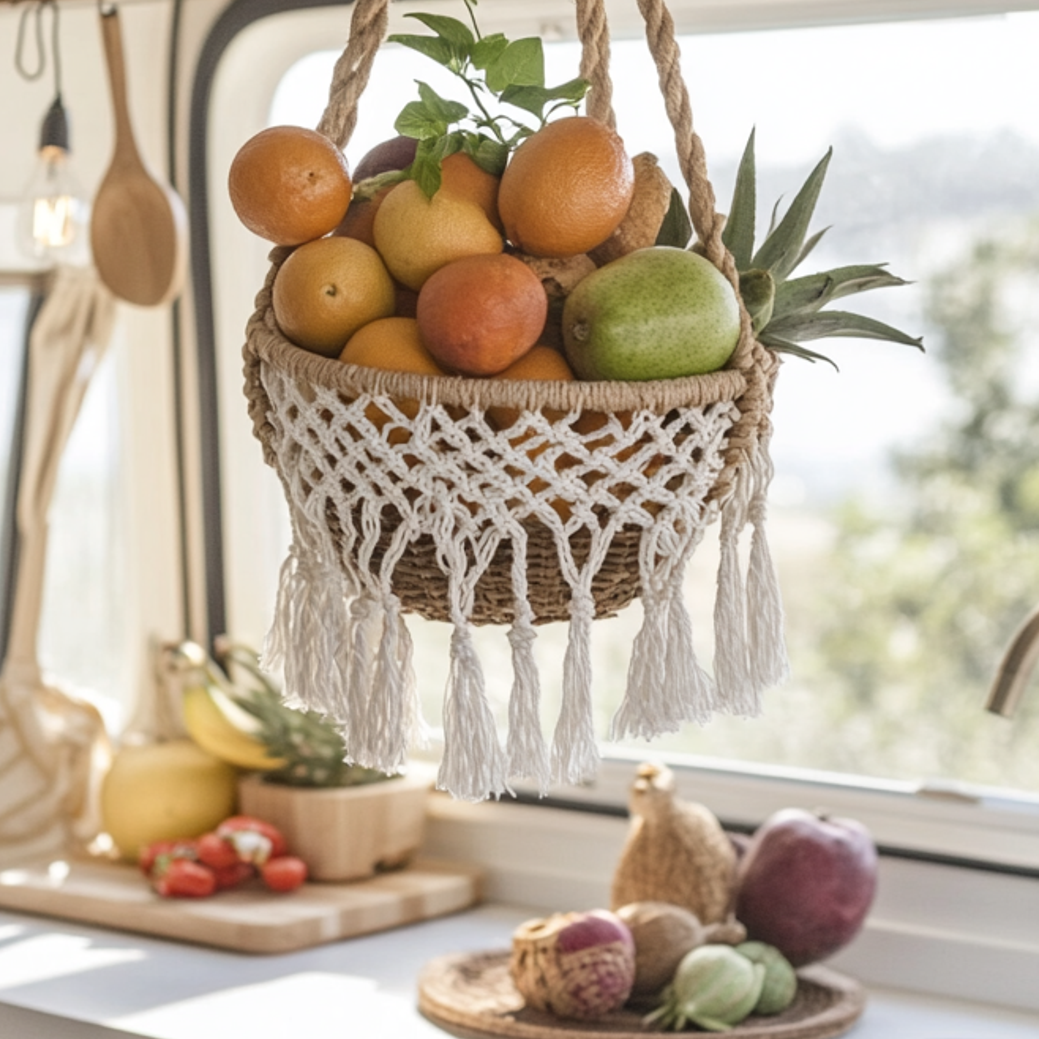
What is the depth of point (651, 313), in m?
1.11
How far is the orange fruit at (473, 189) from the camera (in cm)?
117.7
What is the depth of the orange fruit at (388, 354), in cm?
112.8
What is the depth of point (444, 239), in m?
1.15
